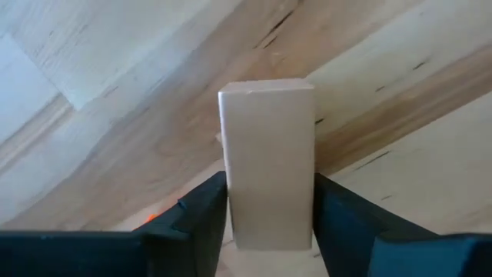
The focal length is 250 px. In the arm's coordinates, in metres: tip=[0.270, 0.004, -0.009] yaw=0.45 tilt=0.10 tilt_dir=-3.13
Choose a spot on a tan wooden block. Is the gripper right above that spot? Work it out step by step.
Tan wooden block: pixel (268, 155)
Spot straight below the gripper: (270, 184)
Offset right in the picture ≈ -0.001 m
Offset up in the picture ≈ 0.021 m
Picture right, in the arm's axes = (cos(yaw), sin(yaw)) = (cos(0.45), sin(0.45)) = (0.900, 0.435)
Picture up, in the arm's axes = (-sin(yaw), cos(yaw)) = (-0.435, 0.900)
Move = offset right × picture right + offset up × picture up = -0.001 × (0.900, 0.435) + 0.021 × (-0.435, 0.900) = (-0.010, 0.018) m
New position = tip + move = (0.270, 0.004) + (-0.010, 0.018) = (0.260, 0.022) m
Distance to move = √((-0.010)² + 0.018²) = 0.021 m
Lined up (within 0.02 m)? 0.021 ≥ 0.02, so no
